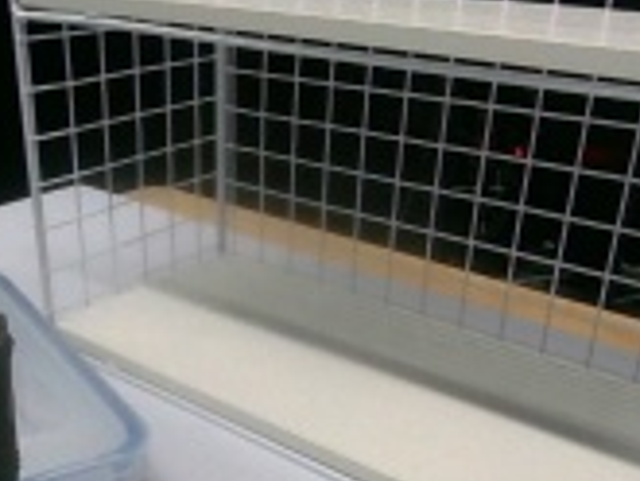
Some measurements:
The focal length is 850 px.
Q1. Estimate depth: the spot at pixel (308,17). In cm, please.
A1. about 33.6 cm

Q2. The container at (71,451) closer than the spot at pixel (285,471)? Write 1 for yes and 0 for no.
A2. 1

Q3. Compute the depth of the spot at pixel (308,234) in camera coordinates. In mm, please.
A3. about 660 mm

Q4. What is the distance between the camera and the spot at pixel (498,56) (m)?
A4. about 0.295 m

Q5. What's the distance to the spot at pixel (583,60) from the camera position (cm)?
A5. about 27.8 cm

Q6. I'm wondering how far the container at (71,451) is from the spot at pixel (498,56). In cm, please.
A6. about 19.5 cm

